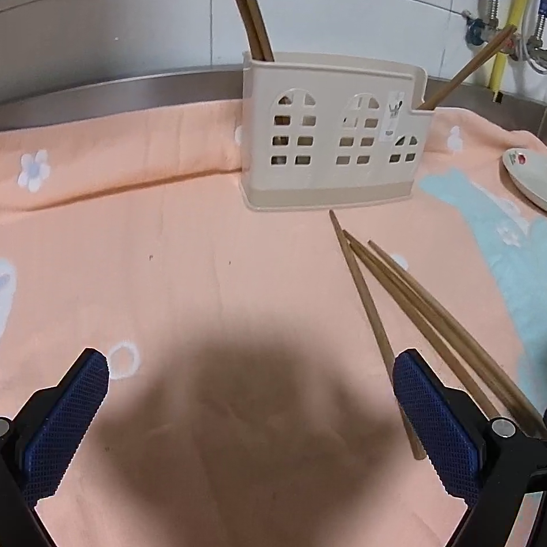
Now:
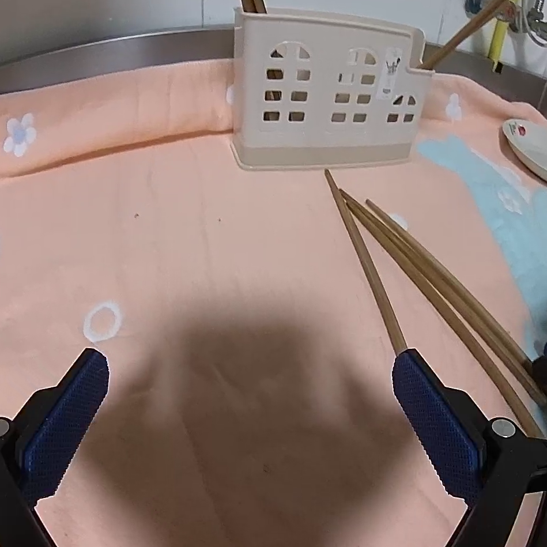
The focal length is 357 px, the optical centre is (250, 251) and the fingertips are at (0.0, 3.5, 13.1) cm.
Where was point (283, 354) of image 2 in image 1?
[288, 391]
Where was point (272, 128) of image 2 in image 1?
[279, 171]
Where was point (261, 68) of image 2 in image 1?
[269, 115]
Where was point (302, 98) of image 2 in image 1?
[308, 142]
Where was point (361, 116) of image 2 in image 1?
[365, 158]
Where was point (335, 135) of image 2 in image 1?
[340, 176]
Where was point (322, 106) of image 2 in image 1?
[327, 150]
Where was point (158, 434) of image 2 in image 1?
[174, 464]
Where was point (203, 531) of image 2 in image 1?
out of view
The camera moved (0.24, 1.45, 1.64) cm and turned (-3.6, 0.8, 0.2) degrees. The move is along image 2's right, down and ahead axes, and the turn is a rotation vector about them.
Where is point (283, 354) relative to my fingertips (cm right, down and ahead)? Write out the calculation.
In image 1: (288, 391)
Lens distortion: too large to triangulate
Depth ≈ 19.0 cm
Right of the camera = (x - centre x) × depth / focal length = (283 - 250) × 19.0 / 357 = 1.8 cm
Down from the camera = (y - centre y) × depth / focal length = (354 - 251) × 19.0 / 357 = 5.5 cm
From the fingertips = (right, down, depth) - fingertips = (1.8, 5.5, 19.0) - (0.0, 3.5, 13.1) = (1.8, 2.0, 5.9) cm
Is that point where the fingertips would close? no
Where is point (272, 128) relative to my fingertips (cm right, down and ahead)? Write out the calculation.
In image 1: (279, 171)
Lens distortion: too large to triangulate
Depth ≈ 29.6 cm
Right of the camera ≈ 1.9 cm
Down from the camera ≈ -10.7 cm
From the fingertips = (right, down, depth) - fingertips = (1.9, -10.7, 29.6) - (0.0, 3.5, 13.1) = (1.9, -14.2, 16.5) cm
Is that point where the fingertips would close? no
